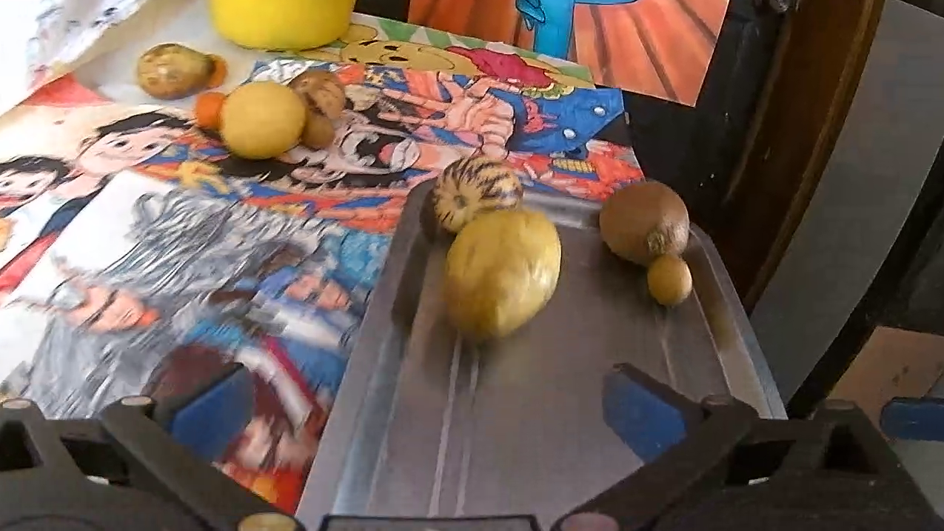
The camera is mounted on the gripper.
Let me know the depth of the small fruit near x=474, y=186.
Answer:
Its depth is about 11.9 in.
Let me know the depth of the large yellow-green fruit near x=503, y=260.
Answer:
Its depth is about 9.5 in.
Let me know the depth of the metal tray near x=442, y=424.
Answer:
Its depth is about 8.5 in.
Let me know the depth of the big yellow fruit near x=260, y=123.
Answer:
Its depth is about 13.9 in.
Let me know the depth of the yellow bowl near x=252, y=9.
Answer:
Its depth is about 21.0 in.
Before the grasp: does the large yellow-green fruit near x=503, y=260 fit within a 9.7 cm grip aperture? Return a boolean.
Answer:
True
